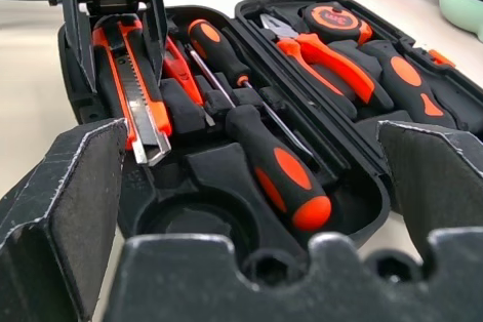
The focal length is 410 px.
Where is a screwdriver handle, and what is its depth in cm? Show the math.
Location: (289, 184)
Endpoints: (259, 180), (295, 155)
Span in pixels = √((295 - 259)² + (180 - 155)²) = 44 px
Real span ≈ 2.5 cm
Depth = focal length × real span / span in pixels = 410 × 2.5 / 44 = 23.3 cm
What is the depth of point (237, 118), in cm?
25.3
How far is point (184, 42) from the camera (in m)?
0.338
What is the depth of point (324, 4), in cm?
40.5
